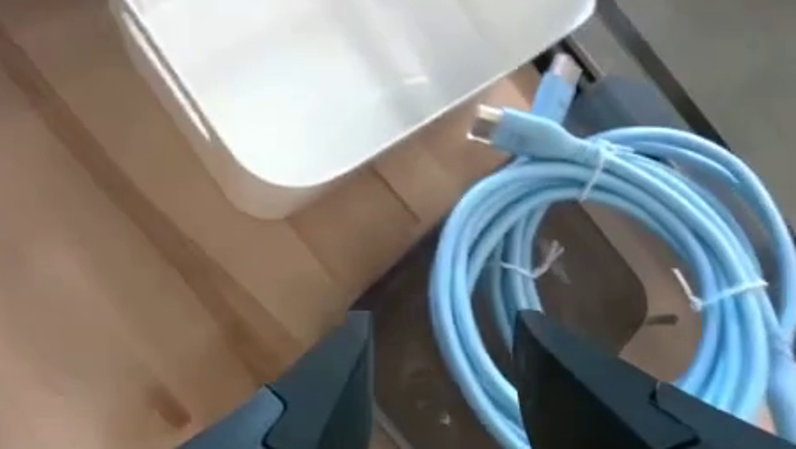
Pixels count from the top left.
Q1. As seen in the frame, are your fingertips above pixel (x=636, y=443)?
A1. yes

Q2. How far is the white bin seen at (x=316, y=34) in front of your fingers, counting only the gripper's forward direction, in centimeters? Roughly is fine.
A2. about 23 centimeters

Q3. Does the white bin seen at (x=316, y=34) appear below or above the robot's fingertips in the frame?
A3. above

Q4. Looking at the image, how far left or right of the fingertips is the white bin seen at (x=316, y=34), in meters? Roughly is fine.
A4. left 0.06 meters

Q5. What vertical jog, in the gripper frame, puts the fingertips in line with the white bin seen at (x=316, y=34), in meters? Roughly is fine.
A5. up 0.05 meters

